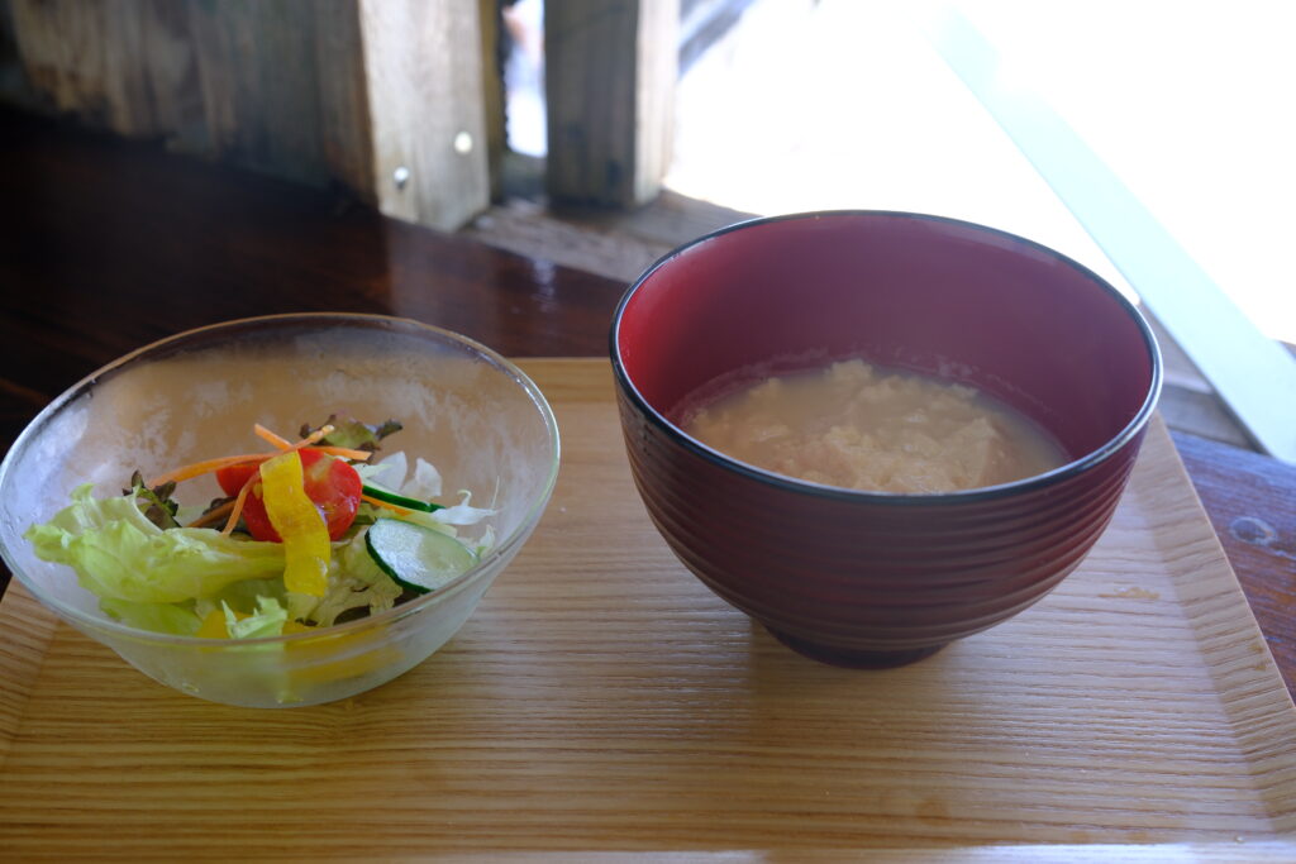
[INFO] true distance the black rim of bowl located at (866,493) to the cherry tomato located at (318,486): 0.135 m
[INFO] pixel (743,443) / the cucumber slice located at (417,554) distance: 0.080 m
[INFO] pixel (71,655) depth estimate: 0.410 m
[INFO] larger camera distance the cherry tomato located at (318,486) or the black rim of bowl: The cherry tomato
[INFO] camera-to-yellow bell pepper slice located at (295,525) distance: 0.394 m
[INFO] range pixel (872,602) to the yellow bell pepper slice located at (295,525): 0.129 m
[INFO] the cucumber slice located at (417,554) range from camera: 0.398 m
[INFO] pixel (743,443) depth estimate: 0.416 m
